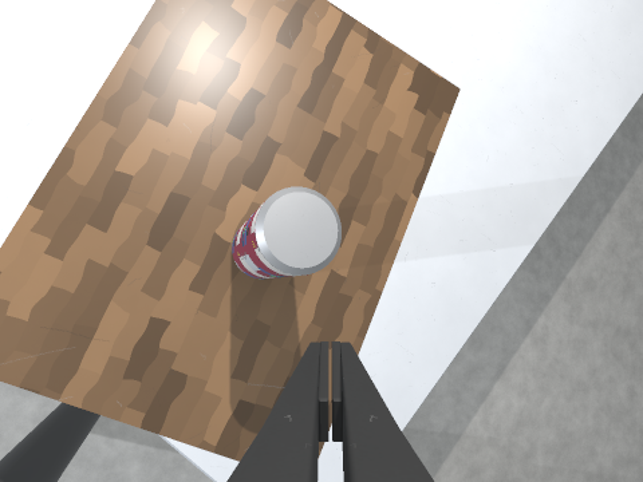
Tell me the distance between the camera and the can at (288, 236). Answer in m. Leave out the unit.

0.239

Tell me the distance between the camera and the point at (437, 182). Answer in m. Leave out the unit.

0.433

Tell me the distance between the camera and the point at (184, 326). Answer in m. Leave out the unit.

0.342

Tell me the distance between the camera and the point at (217, 74). Answer in m. Leave out the unit.

0.373

